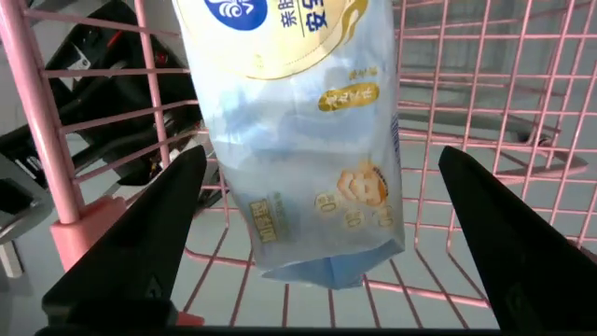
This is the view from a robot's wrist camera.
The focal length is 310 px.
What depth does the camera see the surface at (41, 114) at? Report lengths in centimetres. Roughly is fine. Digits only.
12
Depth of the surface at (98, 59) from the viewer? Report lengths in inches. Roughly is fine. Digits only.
28
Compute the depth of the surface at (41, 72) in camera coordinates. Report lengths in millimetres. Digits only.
117
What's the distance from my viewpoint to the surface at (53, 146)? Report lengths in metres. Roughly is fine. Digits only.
0.12
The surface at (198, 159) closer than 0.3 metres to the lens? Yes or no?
Yes.
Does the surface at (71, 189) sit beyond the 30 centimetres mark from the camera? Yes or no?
No.
